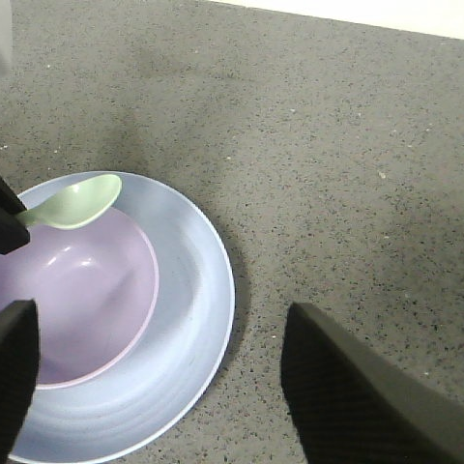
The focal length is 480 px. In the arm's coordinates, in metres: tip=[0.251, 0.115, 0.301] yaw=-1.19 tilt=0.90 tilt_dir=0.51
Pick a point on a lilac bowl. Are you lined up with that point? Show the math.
Lilac bowl: at (90, 275)
Spot straight below the gripper: (211, 431)
Error right in the image ≈ -0.089 m
Error up in the image ≈ 0.111 m
Image right, in the arm's axes = (cos(yaw), sin(yaw)) = (cos(-1.19), sin(-1.19)) = (0.372, -0.928)
Image up, in the arm's axes = (-sin(yaw), cos(yaw)) = (0.928, 0.372)
Move = error right · image right + error up · image up = -0.089 · (0.372, -0.928) + 0.111 · (0.928, 0.372) = (0.070, 0.124) m
Goal = tip + move = (0.251, 0.115) + (0.070, 0.124) = (0.321, 0.239) m
Length of the move = √(0.070² + 0.124²) = 0.142 m
Lined up (within 0.02 m)? 0.142 ≥ 0.02, so no
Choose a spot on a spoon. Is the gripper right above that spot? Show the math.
Spoon: at (79, 203)
Spot straight below the gripper: (211, 431)
Error right in the image ≈ -0.067 m
Error up in the image ≈ 0.112 m
Image right, in the arm's axes = (cos(yaw), sin(yaw)) = (cos(-1.19), sin(-1.19)) = (0.372, -0.928)
Image up, in the arm's axes = (-sin(yaw), cos(yaw)) = (0.928, 0.372)
Move = error right · image right + error up · image up = -0.067 · (0.372, -0.928) + 0.112 · (0.928, 0.372) = (0.079, 0.104) m
Goal = tip + move = (0.251, 0.115) + (0.079, 0.104) = (0.330, 0.219) m
Length of the move = √(0.079² + 0.104²) = 0.131 m
Lined up (within 0.02 m)? 0.131 ≥ 0.02, so no
